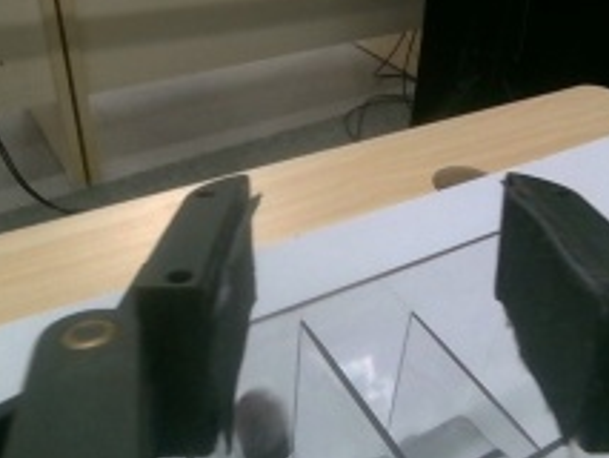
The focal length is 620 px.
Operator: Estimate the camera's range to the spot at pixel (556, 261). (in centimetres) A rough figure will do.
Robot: That's 8 centimetres.
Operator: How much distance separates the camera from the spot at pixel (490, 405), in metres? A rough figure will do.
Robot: Maybe 0.18 metres.
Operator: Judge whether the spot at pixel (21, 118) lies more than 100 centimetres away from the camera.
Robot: Yes.
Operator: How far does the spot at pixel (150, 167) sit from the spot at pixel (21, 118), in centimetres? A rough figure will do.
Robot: They're about 37 centimetres apart.
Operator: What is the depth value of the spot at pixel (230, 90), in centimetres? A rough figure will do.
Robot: Approximately 180 centimetres.
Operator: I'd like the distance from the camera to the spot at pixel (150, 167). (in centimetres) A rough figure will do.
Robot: It's roughly 164 centimetres from the lens.
